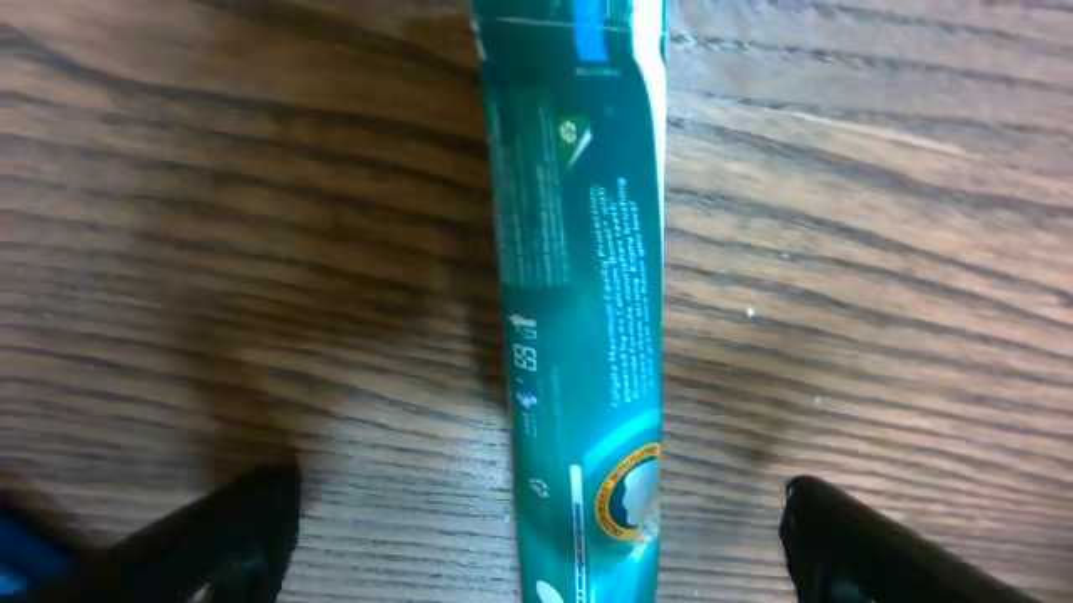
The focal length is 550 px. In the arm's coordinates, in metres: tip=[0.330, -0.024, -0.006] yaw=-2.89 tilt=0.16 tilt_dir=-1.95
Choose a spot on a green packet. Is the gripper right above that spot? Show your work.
Green packet: at (572, 51)
Going straight down, the gripper lands at: (532, 495)
Offset right in the image ≈ 0.002 m
Offset up in the image ≈ 0.070 m
Image right, in the arm's axes = (cos(yaw), sin(yaw)) = (cos(-2.89), sin(-2.89)) = (-0.969, -0.249)
Image up, in the arm's axes = (-sin(yaw), cos(yaw)) = (0.249, -0.969)
Move = offset right × image right + offset up × image up = 0.002 × (-0.969, -0.249) + 0.070 × (0.249, -0.969) = (0.015, -0.068) m
Target = tip + move = (0.330, -0.024) + (0.015, -0.068) = (0.345, -0.092) m
Distance to move = √(0.015² + (-0.068)²) = 0.070 m
Lined up (within 0.02 m)? 0.070 ≥ 0.02, so no
